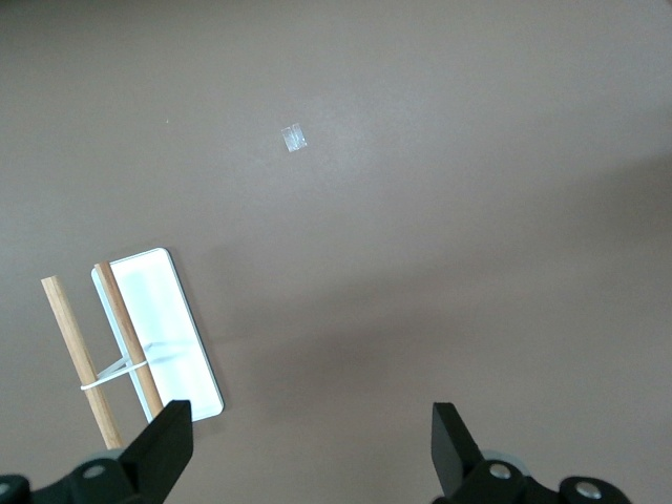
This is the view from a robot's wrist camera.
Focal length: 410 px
Laterally, the white tray near (164, 324) lies away from the gripper tips by nine inches to the left.
Ignoring sideways offset, the white tray near (164, 324) is ahead of the fingertips along the approach axis by fifteen inches.
